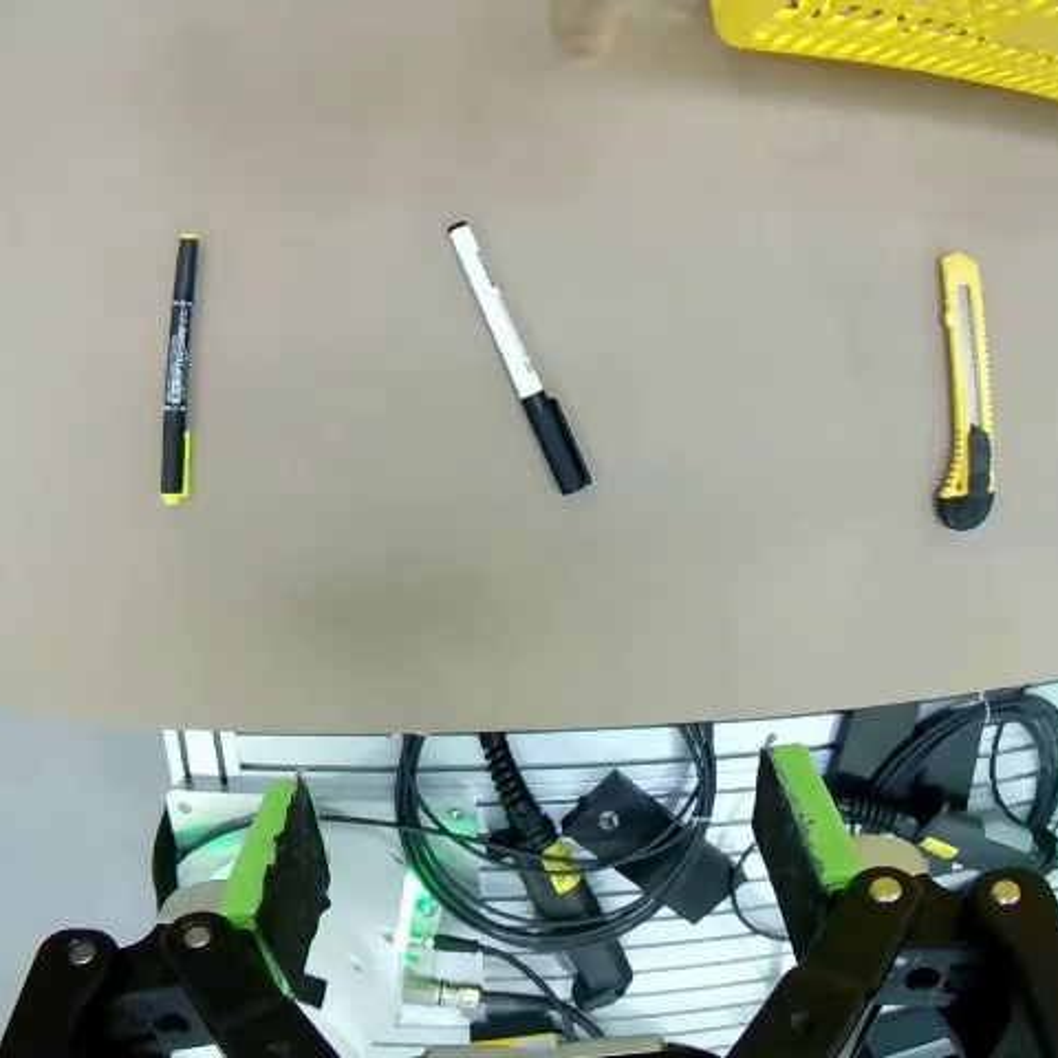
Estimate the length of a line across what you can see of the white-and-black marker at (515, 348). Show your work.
Physical size ≈ 13.7 cm
Opposite edges: (461, 224), (578, 490)
Size in the image = √((578 − 461)² + (490 − 224)²) = 291 px
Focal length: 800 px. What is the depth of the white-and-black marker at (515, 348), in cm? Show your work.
Distance from the camera = focal length × physical size ÷ size in the image = 800 × 13.7 ÷ 291 = 37.7 cm
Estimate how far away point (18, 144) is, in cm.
34.7
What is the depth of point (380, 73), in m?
0.342
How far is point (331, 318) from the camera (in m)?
0.366
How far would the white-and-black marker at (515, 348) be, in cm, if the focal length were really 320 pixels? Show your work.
Distance from the camera = focal length × physical size ÷ size in the image = 320 × 13.7 ÷ 291 = 15.1 cm
